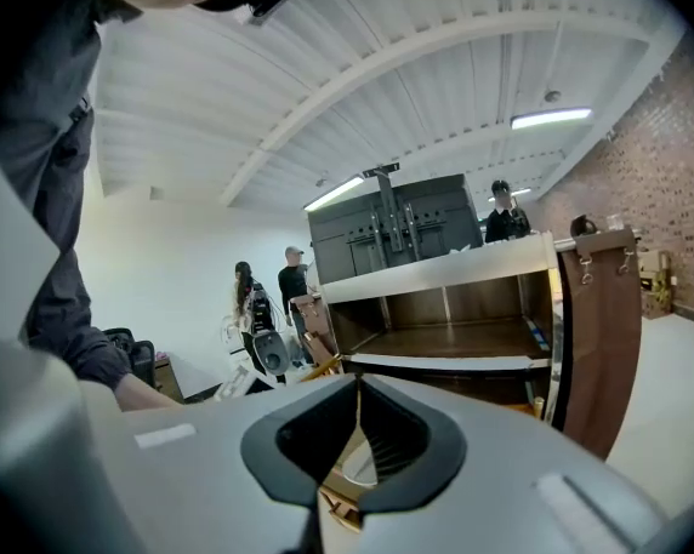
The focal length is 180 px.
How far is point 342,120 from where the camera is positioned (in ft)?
5.921

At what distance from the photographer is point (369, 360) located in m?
0.667

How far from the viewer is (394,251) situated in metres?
1.121

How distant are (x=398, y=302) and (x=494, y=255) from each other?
683 mm

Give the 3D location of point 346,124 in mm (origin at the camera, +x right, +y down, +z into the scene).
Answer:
(-35, -1856, 1866)

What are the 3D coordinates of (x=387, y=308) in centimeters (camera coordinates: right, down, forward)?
(23.8, 18.6, 104.8)

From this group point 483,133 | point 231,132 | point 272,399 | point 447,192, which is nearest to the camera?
point 272,399

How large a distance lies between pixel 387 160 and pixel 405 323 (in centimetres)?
290.2

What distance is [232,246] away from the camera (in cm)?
266.0

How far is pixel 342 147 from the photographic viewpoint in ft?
7.478

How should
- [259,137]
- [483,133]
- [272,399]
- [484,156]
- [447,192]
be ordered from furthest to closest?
[484,156]
[483,133]
[259,137]
[447,192]
[272,399]

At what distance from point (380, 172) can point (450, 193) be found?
50.7cm

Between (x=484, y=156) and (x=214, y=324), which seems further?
(x=484, y=156)

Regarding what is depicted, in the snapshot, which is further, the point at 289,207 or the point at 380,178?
the point at 289,207

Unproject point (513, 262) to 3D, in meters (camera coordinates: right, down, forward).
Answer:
(0.373, -0.036, 0.320)

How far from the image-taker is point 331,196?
2804 millimetres

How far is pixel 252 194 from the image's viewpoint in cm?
278.3

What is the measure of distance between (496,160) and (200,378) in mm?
6513

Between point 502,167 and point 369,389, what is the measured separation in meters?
5.306

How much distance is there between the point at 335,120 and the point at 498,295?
7.761 ft

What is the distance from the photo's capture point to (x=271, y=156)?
1.941 m

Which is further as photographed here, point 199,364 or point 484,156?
point 484,156

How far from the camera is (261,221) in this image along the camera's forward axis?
10.187 feet
